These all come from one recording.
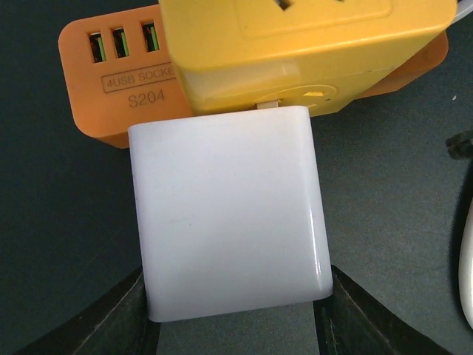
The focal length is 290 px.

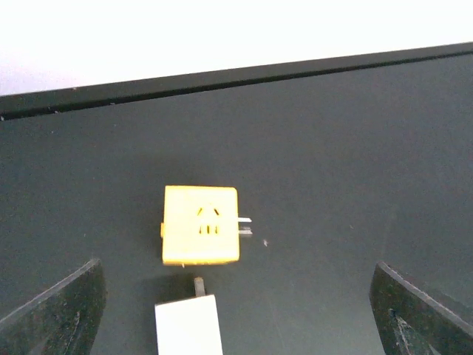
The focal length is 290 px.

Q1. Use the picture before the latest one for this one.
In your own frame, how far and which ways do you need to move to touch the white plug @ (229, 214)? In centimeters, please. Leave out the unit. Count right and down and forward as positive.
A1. (-0.2, -3.2, -1.1)

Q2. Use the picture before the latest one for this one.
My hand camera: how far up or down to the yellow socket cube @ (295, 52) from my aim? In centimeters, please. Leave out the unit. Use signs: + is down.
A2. -6.9

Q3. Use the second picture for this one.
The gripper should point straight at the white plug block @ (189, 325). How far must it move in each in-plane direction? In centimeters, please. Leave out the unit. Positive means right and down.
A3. (-4.0, +13.1)

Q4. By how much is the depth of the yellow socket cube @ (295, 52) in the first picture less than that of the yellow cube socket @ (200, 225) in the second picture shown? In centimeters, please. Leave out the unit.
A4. 17.0

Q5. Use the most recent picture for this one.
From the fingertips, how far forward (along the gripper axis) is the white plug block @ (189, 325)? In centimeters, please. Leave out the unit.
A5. 8.4

